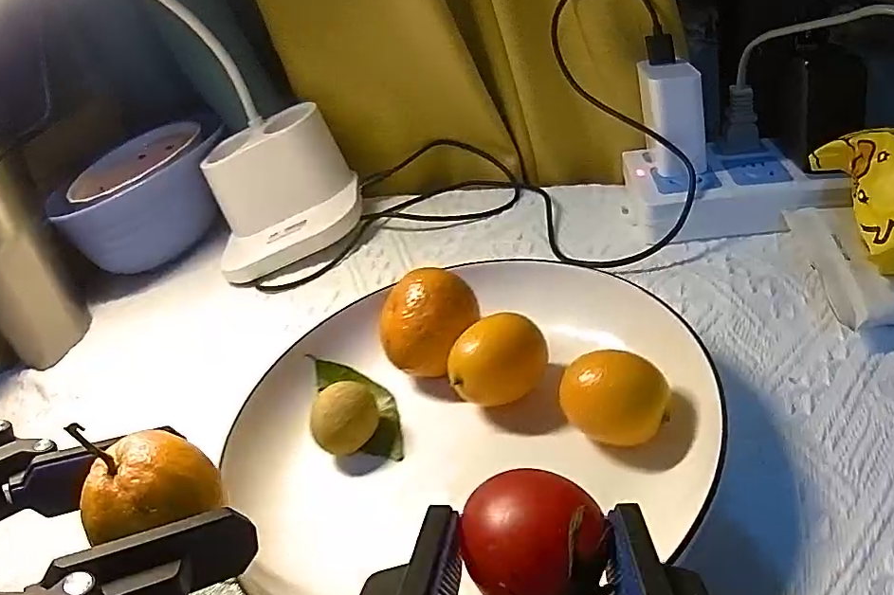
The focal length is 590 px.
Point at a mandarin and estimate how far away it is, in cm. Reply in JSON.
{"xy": [428, 321], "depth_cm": 21.6}
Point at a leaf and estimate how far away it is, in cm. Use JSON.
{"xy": [388, 420], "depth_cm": 22.6}
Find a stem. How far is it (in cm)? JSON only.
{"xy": [102, 454], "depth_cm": 12.1}
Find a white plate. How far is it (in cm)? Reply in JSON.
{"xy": [672, 326], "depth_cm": 20.5}
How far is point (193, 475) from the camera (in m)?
0.127
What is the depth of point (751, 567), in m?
0.163
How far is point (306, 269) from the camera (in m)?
0.339
